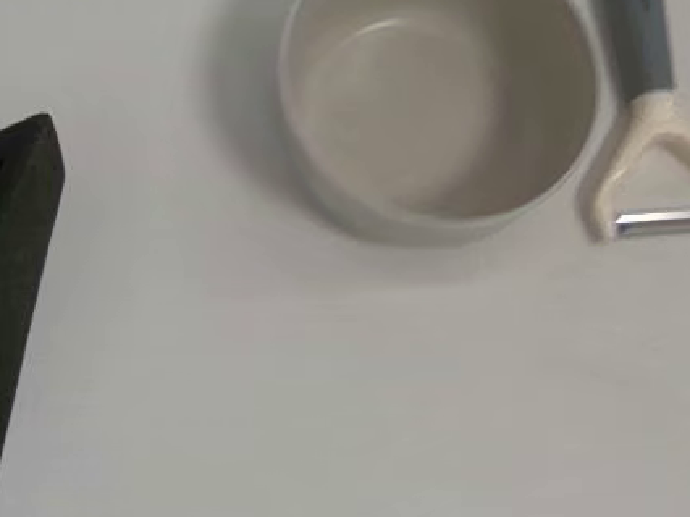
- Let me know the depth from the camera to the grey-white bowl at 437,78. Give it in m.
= 0.411
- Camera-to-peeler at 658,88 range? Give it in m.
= 0.410
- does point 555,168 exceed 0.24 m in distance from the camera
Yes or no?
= yes
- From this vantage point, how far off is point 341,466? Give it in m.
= 0.376
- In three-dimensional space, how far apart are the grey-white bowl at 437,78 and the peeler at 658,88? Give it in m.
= 0.089
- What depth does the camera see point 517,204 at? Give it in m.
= 0.380
